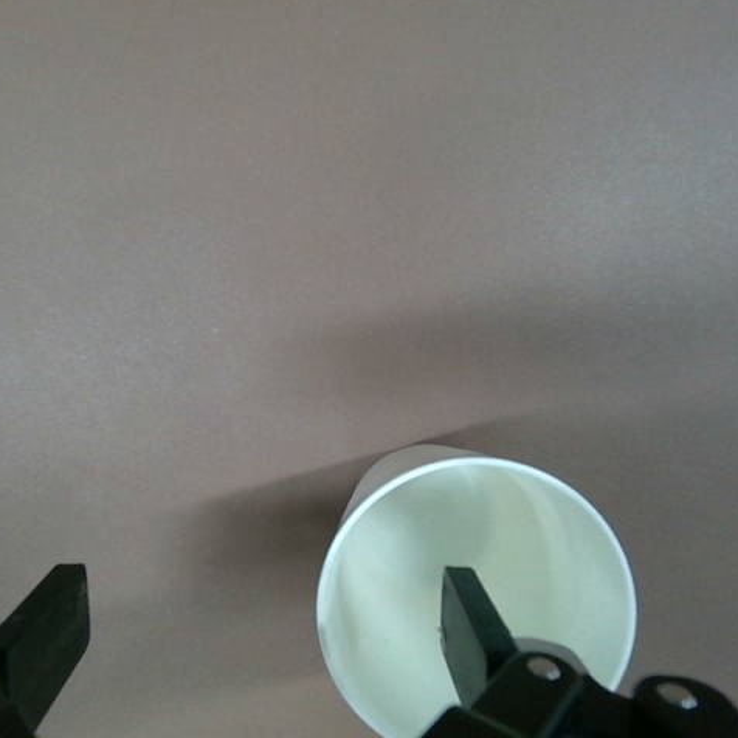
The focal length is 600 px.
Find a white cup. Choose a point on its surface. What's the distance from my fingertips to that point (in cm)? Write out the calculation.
Where the fingertips would meet: pixel (264, 599), depth ≈ 16.4 cm
White cup: pixel (430, 509), depth ≈ 22.5 cm
Ahead = object depth - fingertip depth = 22.5 - 16.4 = 6.1 cm
Right of the fingertips ≈ 5.8 cm
Down from the fingertips ≈ -1.1 cm
Total distance = √(ahead² + right² + down²) = √(6.1² + 5.8² + (-1.1)²) = 8.5 cm
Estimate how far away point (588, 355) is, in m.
0.223
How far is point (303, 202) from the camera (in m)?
0.225
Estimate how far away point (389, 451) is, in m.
0.227
